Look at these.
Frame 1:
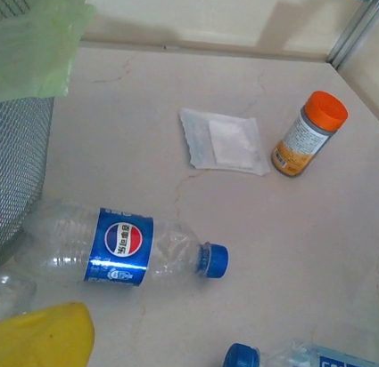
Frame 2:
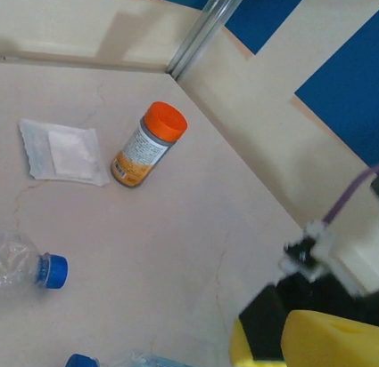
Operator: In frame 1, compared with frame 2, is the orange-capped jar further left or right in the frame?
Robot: Right.
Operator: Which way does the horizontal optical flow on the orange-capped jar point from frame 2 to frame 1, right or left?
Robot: Right.
